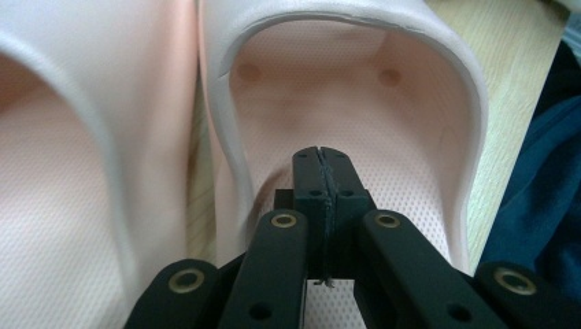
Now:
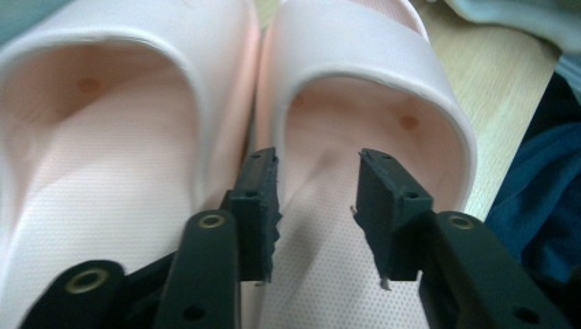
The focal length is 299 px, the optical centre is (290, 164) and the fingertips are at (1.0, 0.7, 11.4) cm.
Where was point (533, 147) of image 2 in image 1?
[541, 127]
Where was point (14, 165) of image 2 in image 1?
out of view
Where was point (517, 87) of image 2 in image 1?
[519, 60]
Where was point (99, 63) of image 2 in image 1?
out of view
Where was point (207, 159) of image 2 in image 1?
[125, 189]
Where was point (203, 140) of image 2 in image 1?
[108, 167]
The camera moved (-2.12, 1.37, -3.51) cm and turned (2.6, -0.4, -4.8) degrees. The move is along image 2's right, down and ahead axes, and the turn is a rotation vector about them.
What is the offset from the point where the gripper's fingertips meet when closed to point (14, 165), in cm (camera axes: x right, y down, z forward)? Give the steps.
In image 1: out of view, so can't triangulate
Depth ≈ 12.1 cm
Right of the camera = (x - centre x) * depth / focal length = (14 - 290) * 12.1 / 299 = -11.2 cm
Down from the camera = (y - centre y) * depth / focal length = (165 - 164) * 12.1 / 299 = 0.0 cm
Offset = (right, down, depth) - fingertips = (-11.2, 0.0, 12.1) - (1.0, 0.7, 11.4) = (-12.2, -0.7, 0.7) cm
Is that point where the fingertips would close? no
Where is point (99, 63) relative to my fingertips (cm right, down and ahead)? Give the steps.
In image 1: out of view, so can't triangulate
Depth ≈ 15.1 cm
Right of the camera ≈ -9.8 cm
Down from the camera ≈ -5.2 cm
Offset = (right, down, depth) - fingertips = (-9.8, -5.2, 15.1) - (1.0, 0.7, 11.4) = (-10.8, -5.9, 3.7) cm
Is that point where the fingertips would close? no
